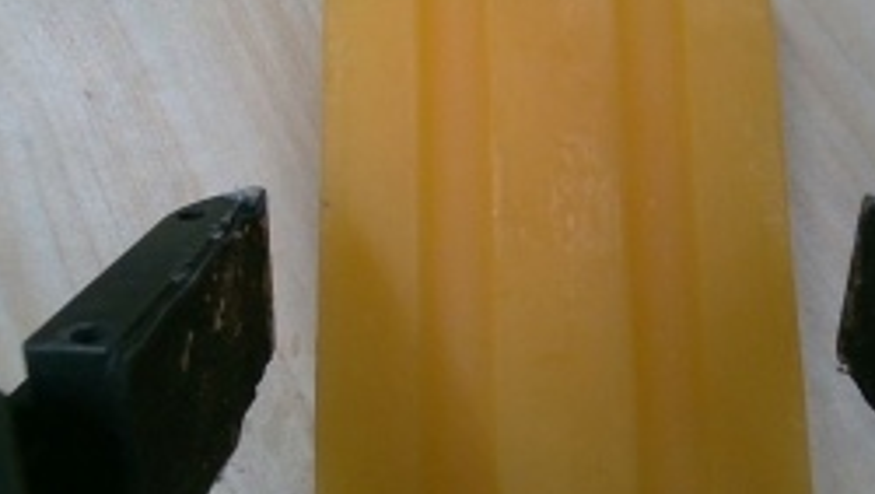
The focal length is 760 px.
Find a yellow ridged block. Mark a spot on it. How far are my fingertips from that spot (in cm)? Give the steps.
Where the fingertips would meet: pixel (542, 219), depth ≈ 11.2 cm
Yellow ridged block: pixel (561, 436), depth ≈ 10.9 cm
Forward = object depth − fingertip depth = 10.9 − 11.2 = -0.3 cm
Right of the fingertips ≈ 0.3 cm
Down from the fingertips ≈ 3.1 cm
Straight-line distance = √(forward² + right² + down²) = √((-0.3)² + 0.3² + 3.1²) = 3.1 cm
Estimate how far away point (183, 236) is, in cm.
8.1
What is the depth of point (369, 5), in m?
0.119
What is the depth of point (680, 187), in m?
0.115
